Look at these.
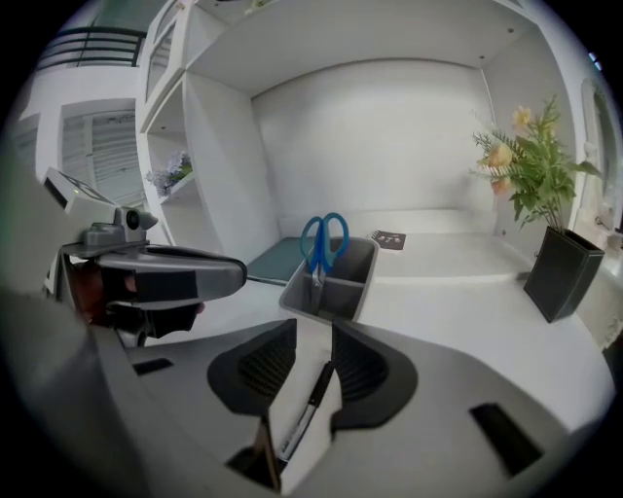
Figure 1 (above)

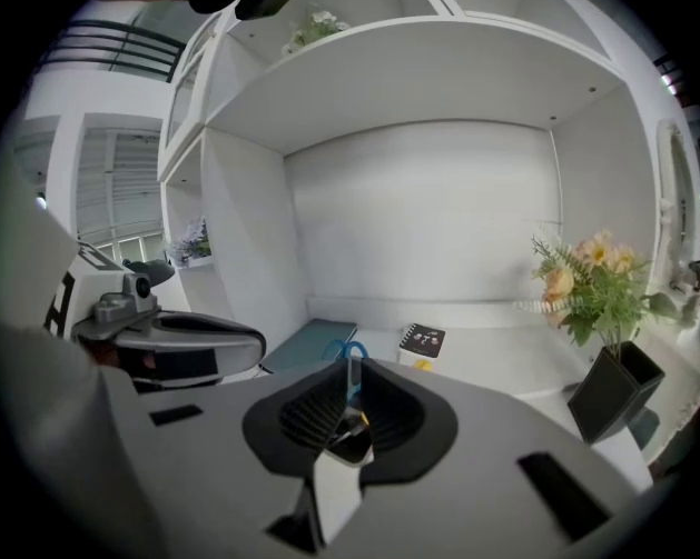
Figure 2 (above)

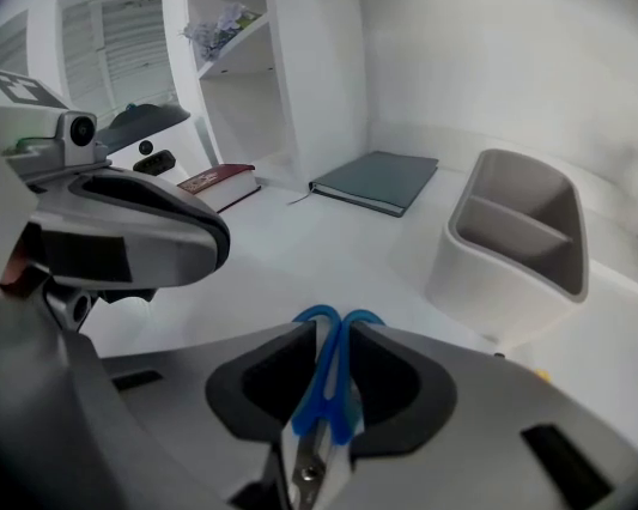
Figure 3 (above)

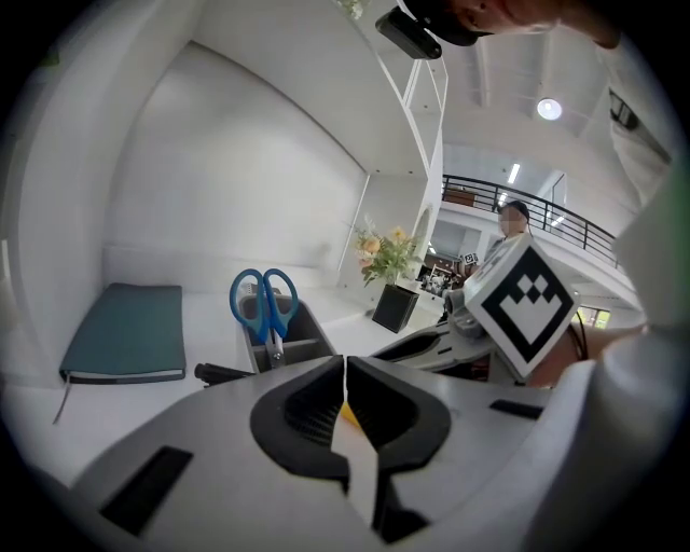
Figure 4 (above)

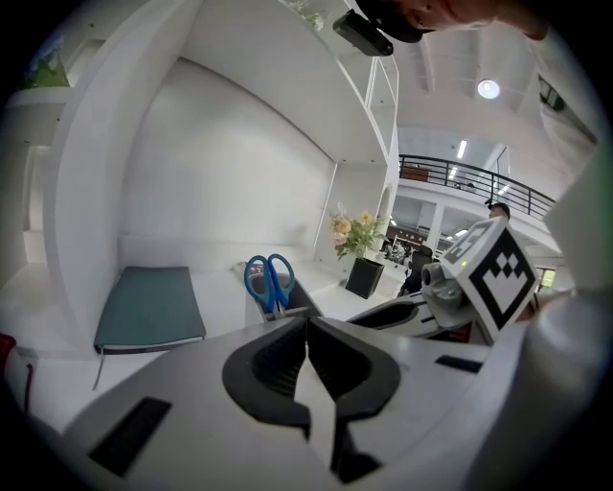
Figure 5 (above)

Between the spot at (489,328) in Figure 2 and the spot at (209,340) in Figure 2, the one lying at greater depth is the spot at (489,328) in Figure 2.
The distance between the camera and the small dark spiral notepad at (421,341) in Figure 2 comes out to 33.4 cm.
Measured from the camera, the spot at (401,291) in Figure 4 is 44.6 cm away.
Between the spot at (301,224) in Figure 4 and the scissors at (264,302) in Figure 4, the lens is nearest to the scissors at (264,302) in Figure 4.
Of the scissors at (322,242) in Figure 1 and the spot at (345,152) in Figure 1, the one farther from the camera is the spot at (345,152) in Figure 1.
